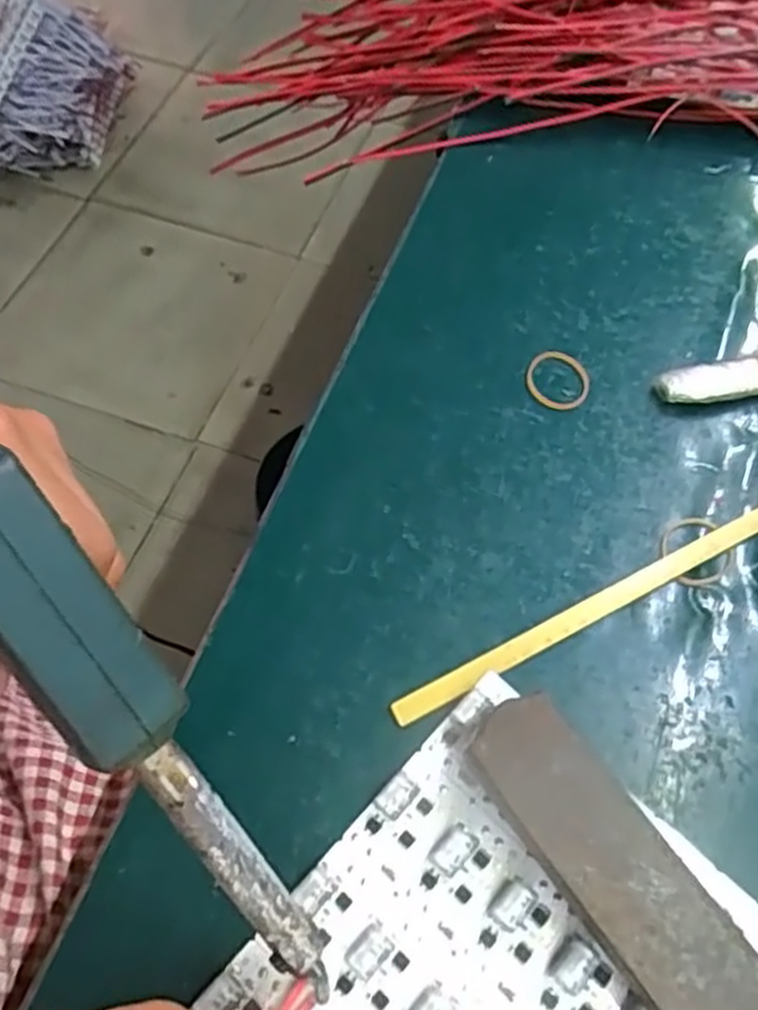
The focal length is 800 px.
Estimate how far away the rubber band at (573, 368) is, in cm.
37.2
